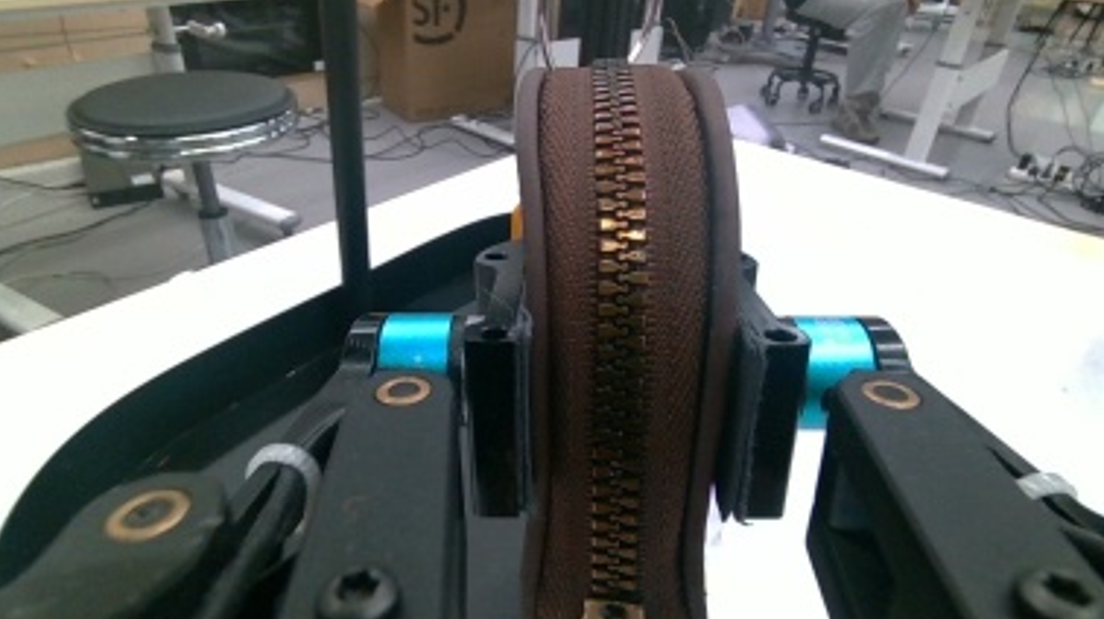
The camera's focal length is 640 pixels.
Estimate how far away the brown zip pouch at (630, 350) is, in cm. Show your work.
Actual span ≈ 2.6 cm
Edges: (532, 351), (731, 349)
Apparent span = sqrt((731 - 532)^2 + (351 - 349)^2) = 199 px
Depth = focal length * actual span / apparent span = 640 * 2.6 / 199 = 8.4 cm
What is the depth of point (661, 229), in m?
0.082
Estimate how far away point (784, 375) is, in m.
0.078
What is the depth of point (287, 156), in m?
2.146
